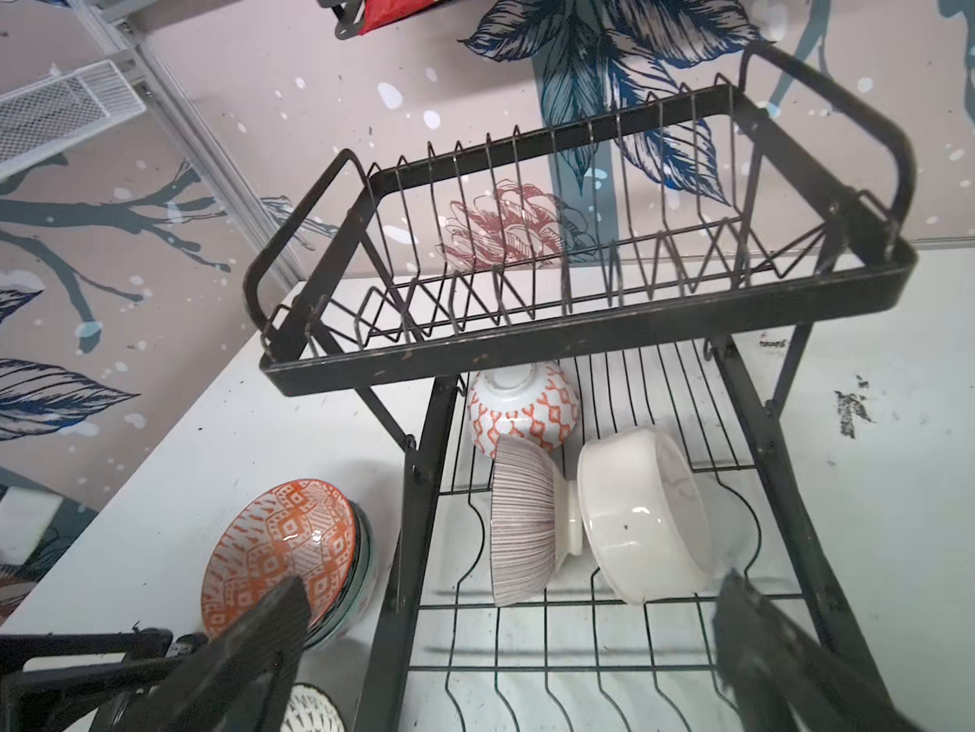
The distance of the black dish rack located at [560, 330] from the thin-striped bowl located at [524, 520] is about 6 inches.
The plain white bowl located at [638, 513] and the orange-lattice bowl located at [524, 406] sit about 6 inches from each other.
